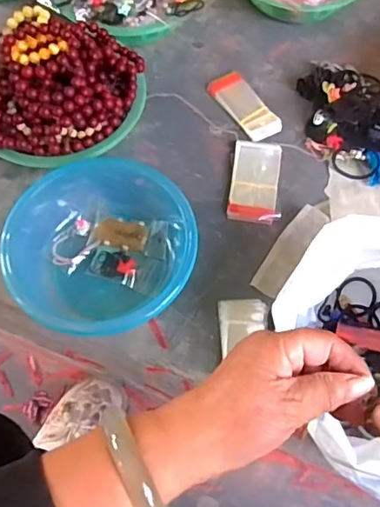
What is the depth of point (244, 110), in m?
0.803
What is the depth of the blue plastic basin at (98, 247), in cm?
66.8
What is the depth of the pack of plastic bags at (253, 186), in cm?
75.1
